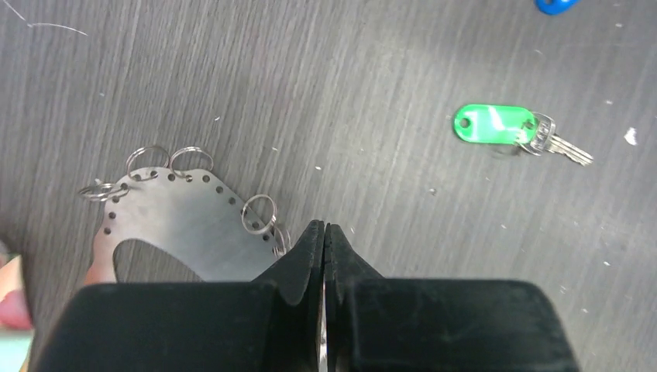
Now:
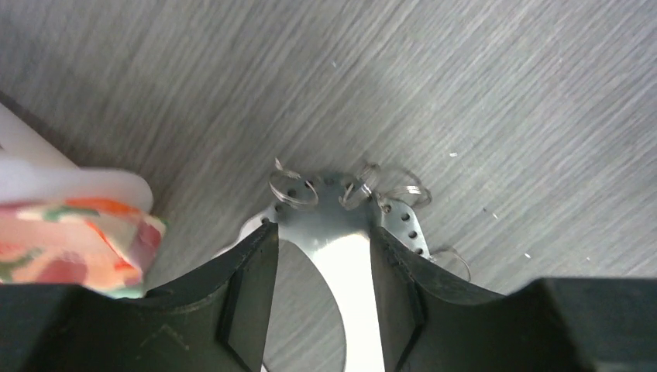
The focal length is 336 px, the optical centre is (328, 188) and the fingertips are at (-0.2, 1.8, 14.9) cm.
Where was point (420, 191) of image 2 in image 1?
[204, 155]
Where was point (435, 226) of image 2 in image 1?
[237, 176]
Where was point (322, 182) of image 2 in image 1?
[133, 181]
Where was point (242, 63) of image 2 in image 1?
[38, 120]
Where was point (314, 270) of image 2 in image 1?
[166, 255]
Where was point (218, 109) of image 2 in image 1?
[36, 160]
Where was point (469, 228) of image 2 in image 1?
[262, 166]
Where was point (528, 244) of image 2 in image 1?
[312, 159]
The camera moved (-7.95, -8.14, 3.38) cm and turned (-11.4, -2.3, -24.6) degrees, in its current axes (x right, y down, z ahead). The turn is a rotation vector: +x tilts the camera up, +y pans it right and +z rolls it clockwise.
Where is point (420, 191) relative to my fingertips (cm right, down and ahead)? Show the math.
In image 1: (204, 155)
Lens distortion: small
Without the rotation = (204, 155) rotated by (11.4, 2.3, 24.6) degrees = (253, 39)
Disparity in x = 253 - 420 = -167 px
Pixels from centre = 253 - 328 = -75 px
Depth = (focal length * move right - pixels from centre * move ahead) / disparity = (336 * (-7.95) - (-75) * 3.38) / (-167) = (-2671.2 - (-253.5)) / (-167) = -2417.7 / (-167) = 14.5 cm
Right of the camera = (x - centre x) * depth / focal length = (420 - 328) * 14.5 / 336 = 4.0 cm
Down from the camera = (y - centre y) * depth / focal length = (191 - 188) * 14.5 / 336 = 0.1 cm
Offset = (right, down, depth) - fingertips = (4.0, 0.1, 14.5) - (-0.2, 1.8, 14.9) = (4.2, -1.7, -0.4) cm
Between the fingers? maybe
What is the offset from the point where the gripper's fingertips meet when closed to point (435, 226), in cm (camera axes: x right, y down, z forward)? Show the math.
In image 1: (237, 176)
Lens distortion: small
Without the rotation = (237, 176) rotated by (11.4, 2.3, 24.6) degrees = (276, 75)
Disparity in x = 276 - 435 = -159 px
Pixels from centre = 276 - 328 = -52 px
Depth = (focal length * move right - pixels from centre * move ahead) / disparity = (336 * (-7.95) - (-52) * 3.38) / (-159) = (-2671.2 - (-175.76)) / (-159) = -2495.44 / (-159) = 15.7 cm
Right of the camera = (x - centre x) * depth / focal length = (435 - 328) * 15.7 / 336 = 5.0 cm
Down from the camera = (y - centre y) * depth / focal length = (226 - 188) * 15.7 / 336 = 1.8 cm
Offset = (right, down, depth) - fingertips = (5.0, 1.8, 15.7) - (-0.2, 1.8, 14.9) = (5.2, 0.0, 0.8) cm
Between the fingers? no
